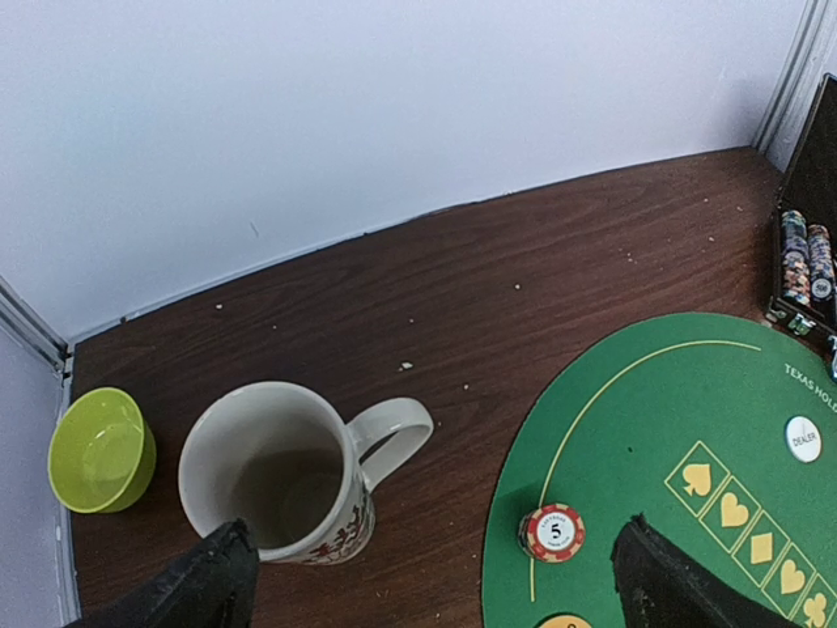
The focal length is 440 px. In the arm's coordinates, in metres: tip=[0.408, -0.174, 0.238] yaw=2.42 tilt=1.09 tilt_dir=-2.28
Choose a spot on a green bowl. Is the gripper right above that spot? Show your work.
Green bowl: at (102, 452)
Where the gripper would land: (445, 594)
Gap right in the picture ≈ -0.316 m
Gap up in the picture ≈ 0.083 m
Picture right, in the arm's axes = (cos(yaw), sin(yaw)) = (cos(2.42), sin(2.42)) = (-0.751, 0.661)
Picture up, in the arm's axes = (-sin(yaw), cos(yaw)) = (-0.661, -0.751)
Move = gap right * picture right + gap up * picture up = -0.316 * (-0.751, 0.661) + 0.083 * (-0.661, -0.751) = (0.182, -0.271) m
Goal = tip + move = (0.408, -0.174) + (0.182, -0.271) = (0.590, -0.445) m
Distance to move = sqrt(0.182^2 + (-0.271)^2) = 0.326 m
Lined up (within 0.02 m)? 0.326 >= 0.02, so no
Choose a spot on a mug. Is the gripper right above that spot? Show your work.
Mug: at (271, 458)
Where the gripper would land: (445, 594)
Gap right in the picture ≈ -0.115 m
Gap up in the picture ≈ 0.080 m
Picture right, in the arm's axes = (cos(yaw), sin(yaw)) = (cos(2.42), sin(2.42)) = (-0.751, 0.661)
Picture up, in the arm's axes = (-sin(yaw), cos(yaw)) = (-0.661, -0.751)
Move = gap right * picture right + gap up * picture up = -0.115 * (-0.751, 0.661) + 0.080 * (-0.661, -0.751) = (0.033, -0.136) m
Goal = tip + move = (0.408, -0.174) + (0.033, -0.136) = (0.441, -0.310) m
Distance to move = sqrt(0.033^2 + (-0.136)^2) = 0.140 m
Lined up (within 0.02 m)? 0.140 >= 0.02, so no
